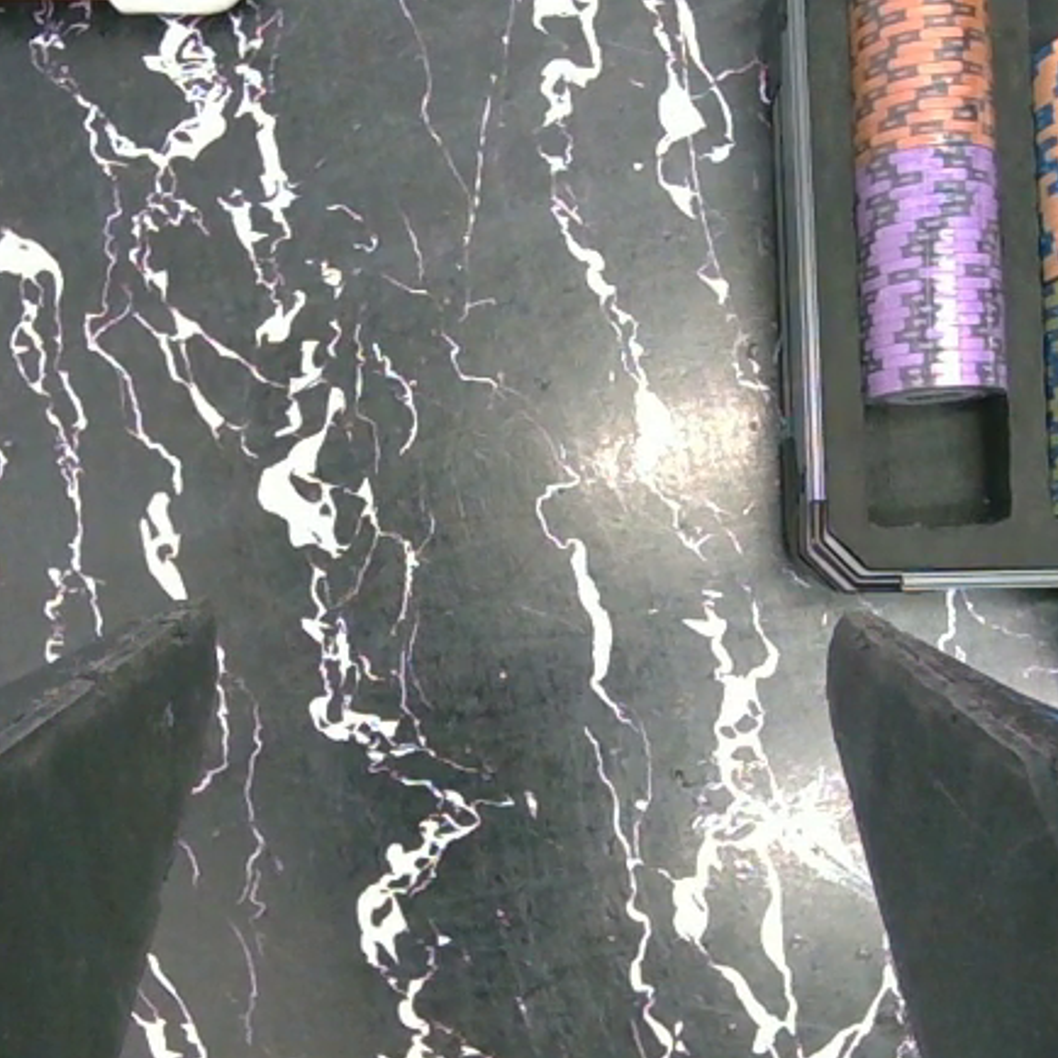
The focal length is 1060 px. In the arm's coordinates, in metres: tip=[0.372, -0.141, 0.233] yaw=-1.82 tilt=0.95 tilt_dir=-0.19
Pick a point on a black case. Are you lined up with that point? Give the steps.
Black case: pixel (915, 483)
Where the gripper would land if lowered vertically: (582, 603)
Offset right in the picture ≈ 0.103 m
Offset up in the picture ≈ 0.037 m
Picture right, in the arm's axes = (cos(yaw), sin(yaw)) = (cos(-1.82), sin(-1.82)) = (-0.247, -0.969)
Picture up, in the arm's axes = (-sin(yaw), cos(yaw)) = (0.969, -0.247)
Move = offset right · picture right + offset up · picture up = 0.103 · (-0.247, -0.969) + 0.037 · (0.969, -0.247) = (0.010, -0.109) m
New position = tip + move = (0.372, -0.141) + (0.010, -0.109) = (0.382, -0.250) m
Distance to move = √(0.010² + (-0.109)²) = 0.109 m
Lined up (within 0.02 m)? 0.109 ≥ 0.02, so no
